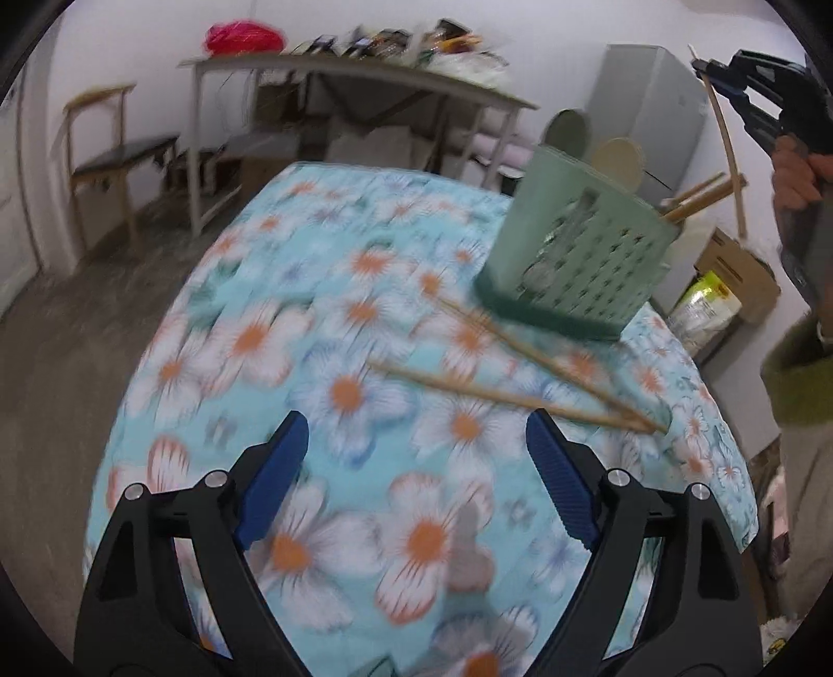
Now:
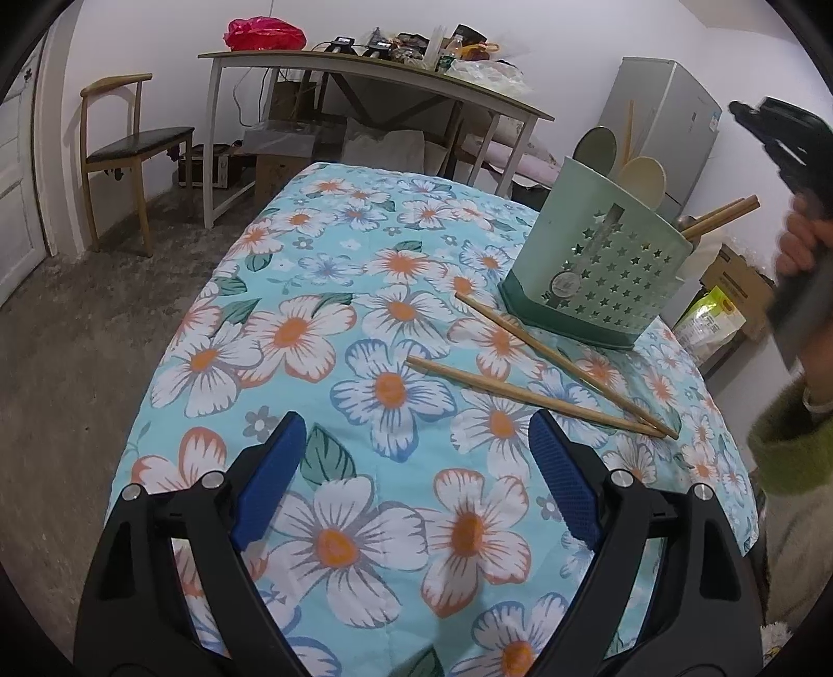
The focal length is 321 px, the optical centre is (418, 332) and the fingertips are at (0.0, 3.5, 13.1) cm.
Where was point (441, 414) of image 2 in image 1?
[401, 417]
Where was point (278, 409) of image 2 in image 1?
[237, 415]
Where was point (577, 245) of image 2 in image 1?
[550, 234]
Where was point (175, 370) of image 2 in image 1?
[147, 380]
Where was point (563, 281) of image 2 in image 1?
[537, 273]
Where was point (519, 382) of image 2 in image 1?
[487, 381]
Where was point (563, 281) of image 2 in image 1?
[537, 272]
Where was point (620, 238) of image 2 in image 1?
[596, 224]
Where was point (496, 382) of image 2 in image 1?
[462, 381]
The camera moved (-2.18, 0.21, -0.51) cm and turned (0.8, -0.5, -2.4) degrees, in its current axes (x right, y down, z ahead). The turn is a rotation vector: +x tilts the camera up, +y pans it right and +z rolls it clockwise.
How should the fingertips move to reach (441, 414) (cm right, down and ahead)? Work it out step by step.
Same point in image 1: (401, 417)
Lens distortion: small
Corrected for the turn = (401, 417) rotated by (-0.8, 0.5, 2.4) degrees = (400, 421)
Disparity in x = 400 - 441 = -41 px
Pixels from centre = 400 - 418 = -18 px
Depth = (focal length × move right - pixels from centre × move ahead) / disparity = (321 × (-2.18) - (-18) × (-0.51)) / (-41) = (-699.78 - 9.18) / (-41) = -708.96 / (-41) = 17.3 cm
Right of the camera ≈ 1.3 cm
Down from the camera ≈ 4.6 cm
From the fingertips = (right, down, depth) - fingertips = (1.3, 4.6, 17.3) - (0.0, 3.5, 13.1) = (1.3, 1.1, 4.2) cm
Between the fingers? no
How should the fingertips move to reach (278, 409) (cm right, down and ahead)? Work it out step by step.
Same point in image 1: (237, 415)
Lens distortion: too large to triangulate
Estimated depth ≈ 13.8 cm
Right of the camera ≈ -6.6 cm
Down from the camera ≈ 3.7 cm
From the fingertips = (right, down, depth) - fingertips = (-6.6, 3.7, 13.8) - (0.0, 3.5, 13.1) = (-6.6, 0.2, 0.7) cm
Between the fingers? no
